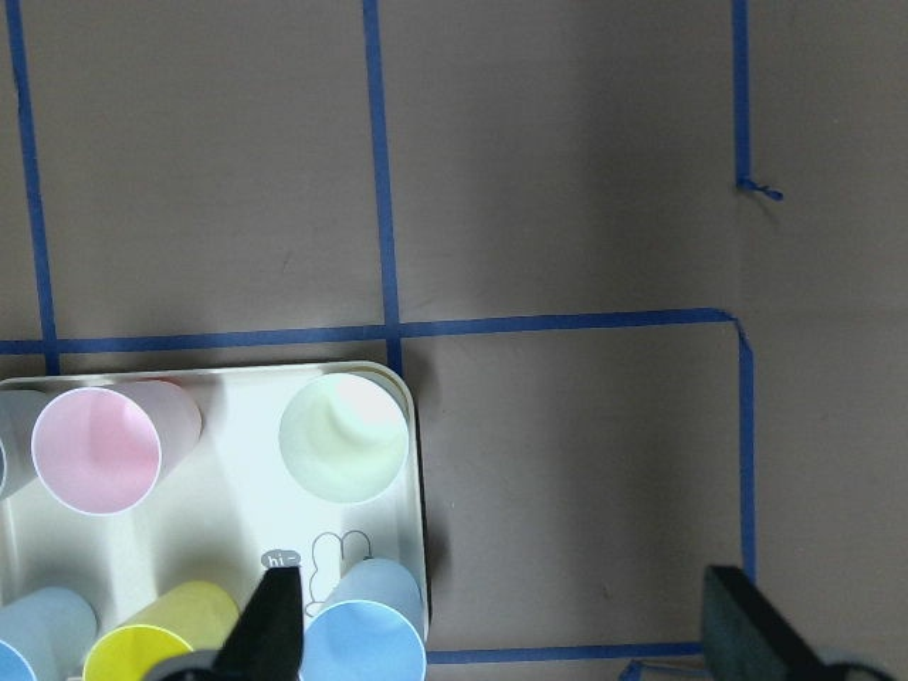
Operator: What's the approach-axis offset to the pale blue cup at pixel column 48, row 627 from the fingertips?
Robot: It's 9.9 in.
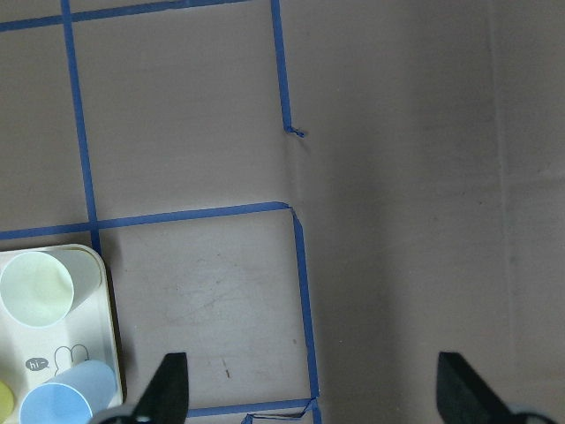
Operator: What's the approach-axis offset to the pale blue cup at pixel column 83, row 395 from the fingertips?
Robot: It's 9.3 in.
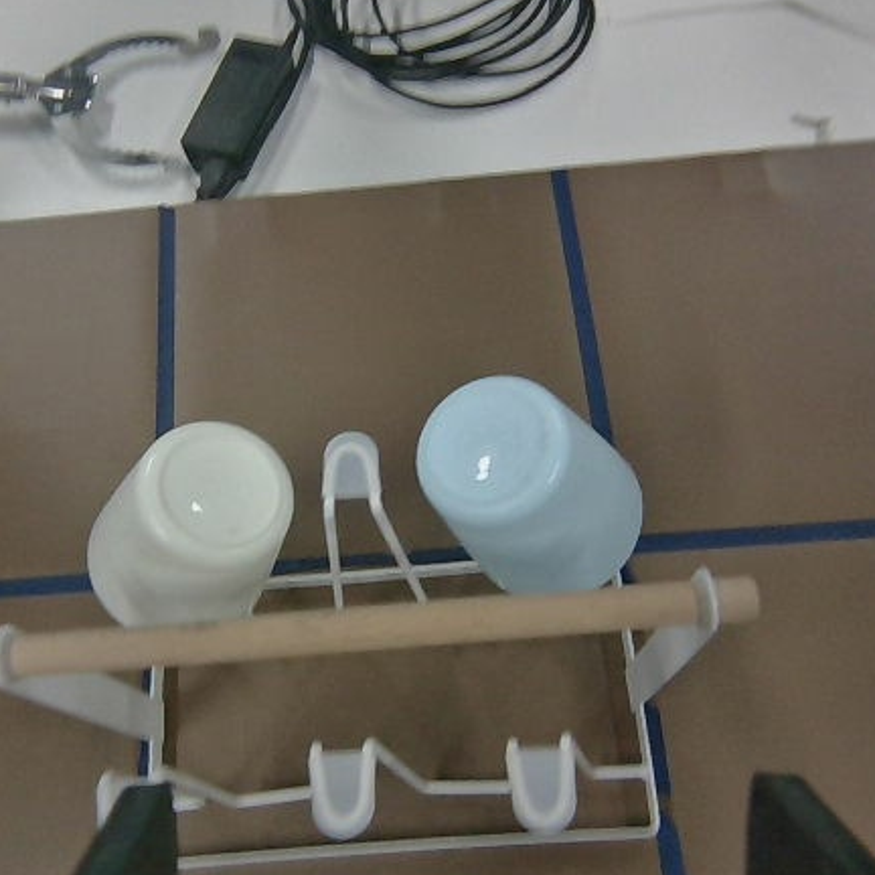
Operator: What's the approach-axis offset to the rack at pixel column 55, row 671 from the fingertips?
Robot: It's 5.3 in.
